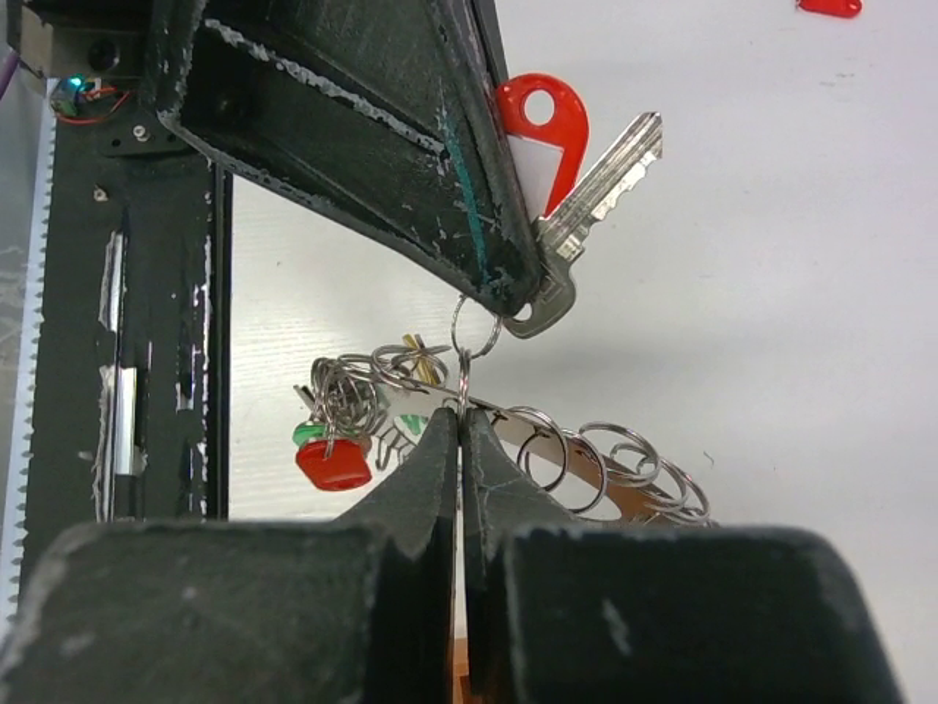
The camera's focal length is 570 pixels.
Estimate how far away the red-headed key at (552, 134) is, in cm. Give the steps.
Real size ≈ 2.3 cm
Opposite edges: (525, 75), (575, 184)
Apparent size = √((575 - 525)² + (184 - 75)²) = 120 px
Distance from the camera = focal length × real size / apparent size = 570 × 2.3 / 120 = 10.9 cm
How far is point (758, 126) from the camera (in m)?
0.417
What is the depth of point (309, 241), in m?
0.399
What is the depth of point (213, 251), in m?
0.397
